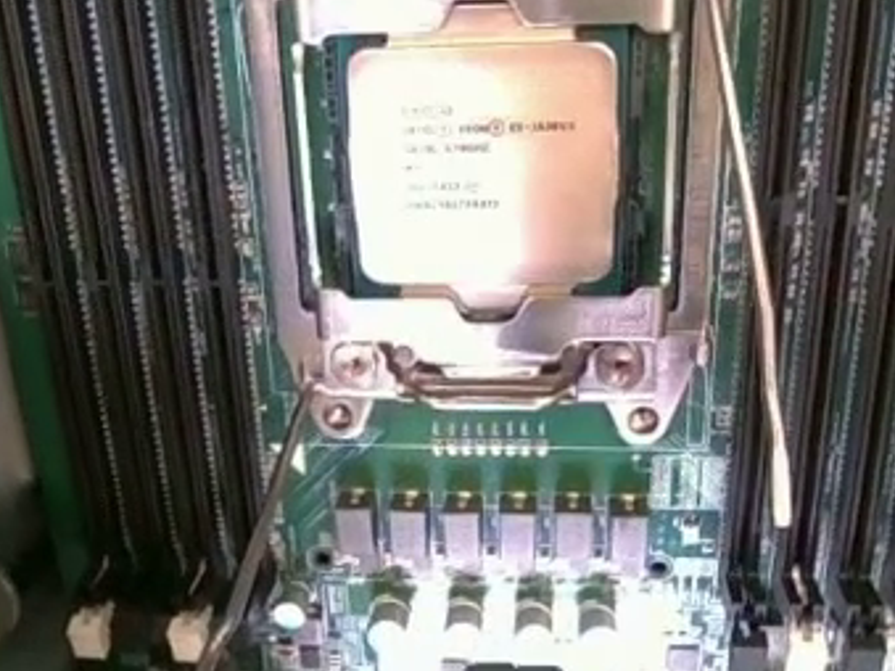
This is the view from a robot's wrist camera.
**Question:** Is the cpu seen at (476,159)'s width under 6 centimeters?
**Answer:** Yes

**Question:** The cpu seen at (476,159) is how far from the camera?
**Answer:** 16.8 centimeters

